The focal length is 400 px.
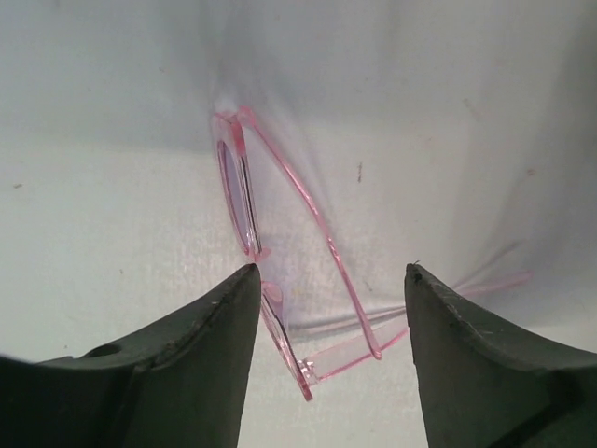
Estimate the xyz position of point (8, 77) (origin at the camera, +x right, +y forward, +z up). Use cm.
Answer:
(-11.1, 16.5, 5.7)

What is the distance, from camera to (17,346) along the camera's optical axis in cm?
21.1

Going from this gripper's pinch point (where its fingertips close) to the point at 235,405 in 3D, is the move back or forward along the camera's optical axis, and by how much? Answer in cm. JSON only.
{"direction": "back", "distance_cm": 3.6}

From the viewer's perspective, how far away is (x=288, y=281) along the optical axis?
222 mm

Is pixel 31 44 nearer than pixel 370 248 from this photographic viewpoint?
Yes

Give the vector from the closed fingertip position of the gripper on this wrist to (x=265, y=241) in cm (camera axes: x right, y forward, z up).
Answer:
(-2.9, 6.1, 0.9)

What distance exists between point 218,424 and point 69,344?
15.5 centimetres

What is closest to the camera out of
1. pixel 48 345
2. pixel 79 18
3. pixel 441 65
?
pixel 79 18

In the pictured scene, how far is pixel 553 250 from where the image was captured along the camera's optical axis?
0.247 meters

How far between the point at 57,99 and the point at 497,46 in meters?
0.200

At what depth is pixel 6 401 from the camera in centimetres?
4.1

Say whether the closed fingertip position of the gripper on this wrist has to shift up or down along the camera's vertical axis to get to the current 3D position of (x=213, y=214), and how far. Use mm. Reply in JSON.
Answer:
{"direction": "up", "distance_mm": 23}

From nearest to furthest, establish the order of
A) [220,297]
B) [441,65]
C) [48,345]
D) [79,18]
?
[220,297] < [79,18] < [441,65] < [48,345]

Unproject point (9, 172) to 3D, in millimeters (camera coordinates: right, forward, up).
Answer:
(-120, 179, 22)

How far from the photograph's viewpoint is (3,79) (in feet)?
0.541

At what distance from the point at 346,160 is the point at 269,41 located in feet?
0.212

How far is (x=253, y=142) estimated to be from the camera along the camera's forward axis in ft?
0.622

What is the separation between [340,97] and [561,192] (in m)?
0.152

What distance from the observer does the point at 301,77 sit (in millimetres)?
182

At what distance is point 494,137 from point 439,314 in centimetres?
15.2

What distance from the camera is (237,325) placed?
0.112m

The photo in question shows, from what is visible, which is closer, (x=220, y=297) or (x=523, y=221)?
(x=220, y=297)

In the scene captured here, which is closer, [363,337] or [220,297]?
[220,297]

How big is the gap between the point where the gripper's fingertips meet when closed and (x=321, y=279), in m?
0.077

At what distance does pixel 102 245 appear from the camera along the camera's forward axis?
0.197m

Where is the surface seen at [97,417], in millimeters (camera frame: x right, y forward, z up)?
(-26, 55, -26)
